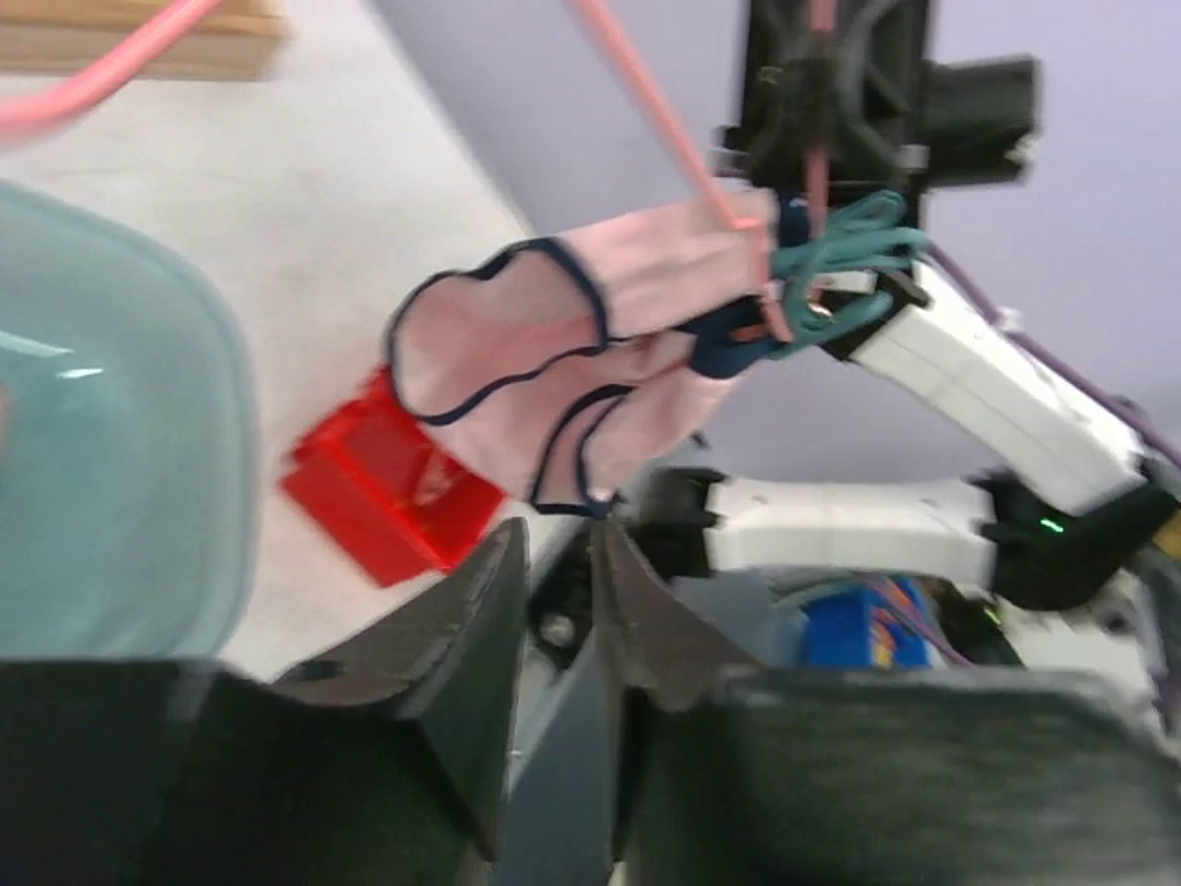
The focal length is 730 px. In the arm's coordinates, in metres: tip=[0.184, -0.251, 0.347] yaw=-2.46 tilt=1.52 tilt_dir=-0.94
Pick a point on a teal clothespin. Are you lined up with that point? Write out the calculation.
Teal clothespin: at (862, 239)
Spot straight below the gripper: (61, 756)
Offset right in the picture ≈ 0.116 m
Offset up in the picture ≈ 0.164 m
Picture right, in the arm's axes = (cos(yaw), sin(yaw)) = (cos(-2.46), sin(-2.46)) = (-0.777, -0.630)
Picture up, in the arm's axes = (-sin(yaw), cos(yaw)) = (0.630, -0.777)
Move = offset right * picture right + offset up * picture up = 0.116 * (-0.777, -0.630) + 0.164 * (0.630, -0.777) = (0.013, -0.201) m
New position = tip + move = (0.184, -0.251) + (0.013, -0.201) = (0.197, -0.452) m
Length of the move = sqrt(0.013^2 + (-0.201)^2) = 0.201 m
Lined up (within 0.02 m)? 0.201 >= 0.02, so no
